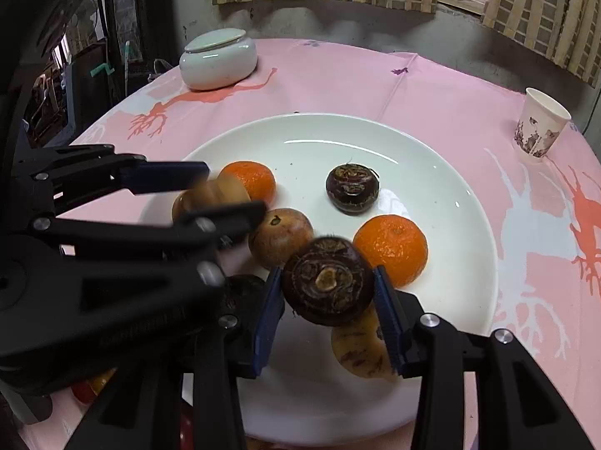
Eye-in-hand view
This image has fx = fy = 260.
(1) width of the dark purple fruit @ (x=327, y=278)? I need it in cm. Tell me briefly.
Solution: 3.8 cm, roughly.
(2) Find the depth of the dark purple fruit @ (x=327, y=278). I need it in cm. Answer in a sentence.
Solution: The depth is 10.4 cm.
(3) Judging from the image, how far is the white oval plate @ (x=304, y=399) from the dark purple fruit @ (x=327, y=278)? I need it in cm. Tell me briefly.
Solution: Estimated: 7.6 cm.
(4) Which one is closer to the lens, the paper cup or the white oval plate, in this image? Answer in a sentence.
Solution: It looks like the white oval plate is nearer.
